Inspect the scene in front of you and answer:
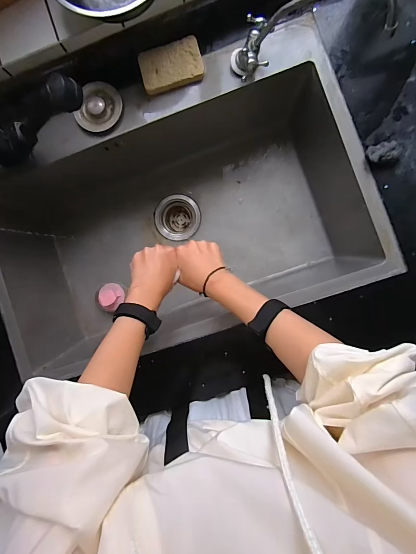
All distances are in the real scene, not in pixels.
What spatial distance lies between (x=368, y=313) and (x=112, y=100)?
554 millimetres

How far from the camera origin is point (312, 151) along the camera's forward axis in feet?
2.097

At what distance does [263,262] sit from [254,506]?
528 mm

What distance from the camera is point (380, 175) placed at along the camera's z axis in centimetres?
49.3

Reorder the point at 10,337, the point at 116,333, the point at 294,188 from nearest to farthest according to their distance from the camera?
the point at 116,333
the point at 10,337
the point at 294,188

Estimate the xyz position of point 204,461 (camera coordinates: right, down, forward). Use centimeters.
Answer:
(-0.4, 15.6, 27.5)

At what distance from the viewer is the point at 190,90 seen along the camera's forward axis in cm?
50.7

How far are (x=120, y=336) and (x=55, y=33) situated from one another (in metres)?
0.467

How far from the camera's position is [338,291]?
0.512 m

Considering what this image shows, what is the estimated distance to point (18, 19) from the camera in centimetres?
43.5

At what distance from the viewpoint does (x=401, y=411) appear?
0.247m

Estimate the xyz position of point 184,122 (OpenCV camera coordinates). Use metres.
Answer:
(-0.054, -0.349, 0.660)

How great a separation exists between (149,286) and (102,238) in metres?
0.355

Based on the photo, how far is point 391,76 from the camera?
0.480 metres

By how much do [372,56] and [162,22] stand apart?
34.1cm

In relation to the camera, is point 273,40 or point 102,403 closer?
point 102,403

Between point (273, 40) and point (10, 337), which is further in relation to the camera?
point (10, 337)

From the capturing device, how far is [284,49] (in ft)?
1.599

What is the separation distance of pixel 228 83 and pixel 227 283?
35.0 cm

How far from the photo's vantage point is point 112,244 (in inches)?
29.37

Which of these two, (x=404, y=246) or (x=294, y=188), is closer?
(x=404, y=246)

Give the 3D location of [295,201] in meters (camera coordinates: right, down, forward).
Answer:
(0.200, -0.178, 0.706)

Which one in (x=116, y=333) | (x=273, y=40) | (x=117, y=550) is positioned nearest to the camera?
(x=117, y=550)
